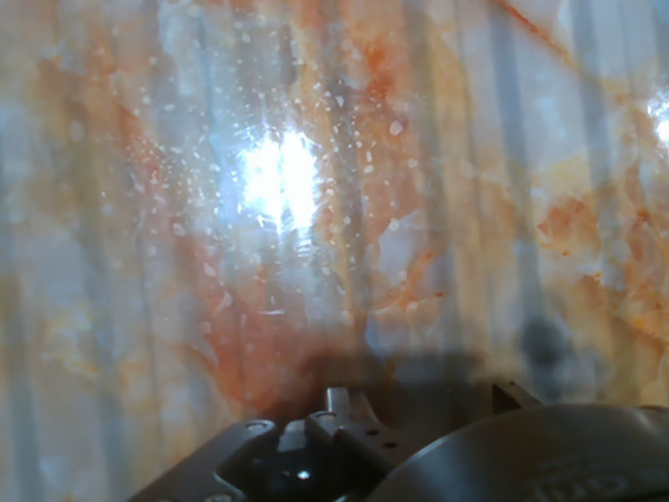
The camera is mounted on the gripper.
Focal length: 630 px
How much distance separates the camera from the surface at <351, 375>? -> 33.3 centimeters
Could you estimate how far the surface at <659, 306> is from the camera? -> 34.5 centimeters
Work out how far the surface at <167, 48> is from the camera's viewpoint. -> 32.9 centimeters
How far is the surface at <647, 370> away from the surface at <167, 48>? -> 30.7 centimeters
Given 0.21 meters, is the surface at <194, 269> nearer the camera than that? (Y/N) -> N
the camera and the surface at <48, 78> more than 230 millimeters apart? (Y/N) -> Y
